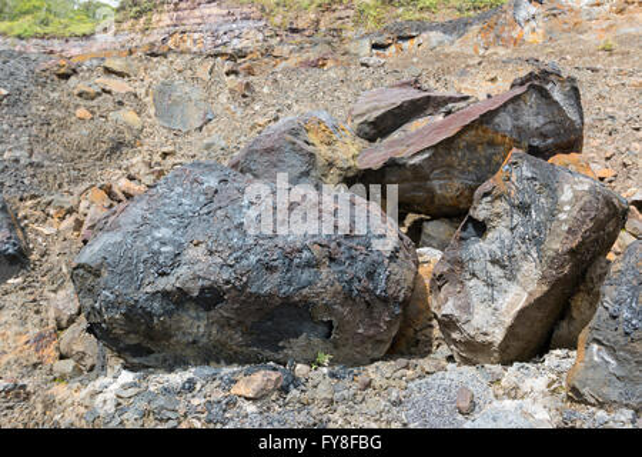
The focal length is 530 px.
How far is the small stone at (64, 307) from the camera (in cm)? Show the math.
Edges: (66, 285), (66, 328)
Real size ≈ 34.3 cm
Size in the image = 328 - 285 = 43 px
Depth = focal length * real size / size in the image = 530 * 34.3 / 43 = 422.8 cm
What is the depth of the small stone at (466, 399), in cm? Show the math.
Edges: (465, 387), (465, 415)
Real size ≈ 15.9 cm
Size in the image = 415 - 387 = 28 px
Depth = focal length * real size / size in the image = 530 * 15.9 / 28 = 301.0 cm
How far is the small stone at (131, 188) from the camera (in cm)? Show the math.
Edges: (114, 182), (142, 193)
Real size ≈ 31.0 cm
Size in the image = sqrt((142 - 114)^2 + (193 - 182)^2) = 30 px
Depth = focal length * real size / size in the image = 530 * 31.0 / 30 = 547.7 cm
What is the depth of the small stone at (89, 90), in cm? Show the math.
Edges: (75, 87), (101, 94)
Real size ≈ 38.6 cm
Size in the image = sqrt((101 - 75)^2 + (94 - 87)^2) = 27 px
Depth = focal length * real size / size in the image = 530 * 38.6 / 27 = 757.7 cm
